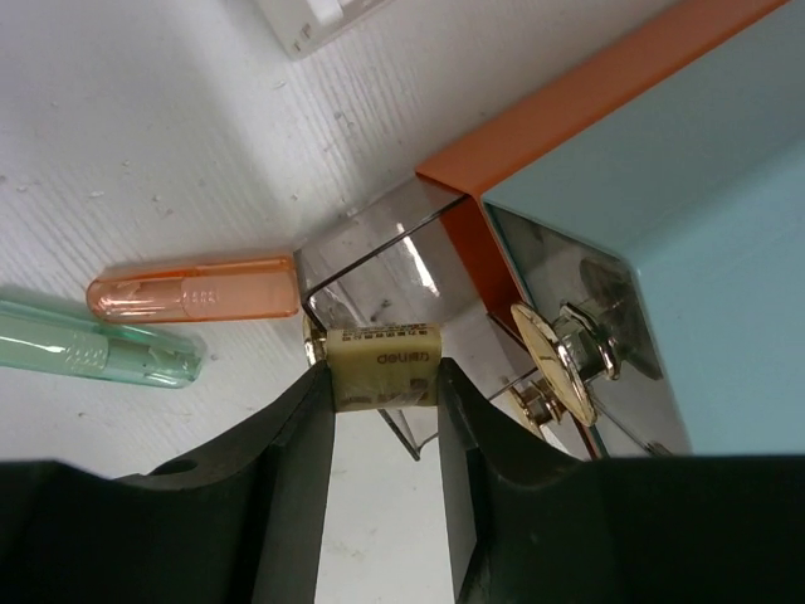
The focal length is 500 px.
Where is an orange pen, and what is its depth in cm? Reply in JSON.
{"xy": [249, 288], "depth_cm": 20.8}
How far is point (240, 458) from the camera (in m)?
0.077
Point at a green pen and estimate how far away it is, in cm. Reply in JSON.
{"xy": [40, 340], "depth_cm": 19.7}
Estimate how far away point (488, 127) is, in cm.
21.2
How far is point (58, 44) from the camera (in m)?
0.172
